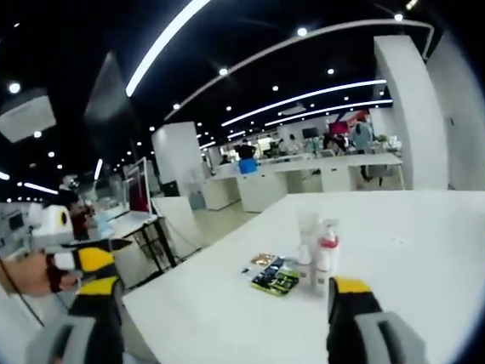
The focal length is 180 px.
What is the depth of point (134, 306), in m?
0.42
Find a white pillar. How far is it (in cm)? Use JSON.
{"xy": [175, 144], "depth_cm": 453.5}
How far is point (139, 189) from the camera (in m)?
0.72
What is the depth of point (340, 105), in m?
4.28
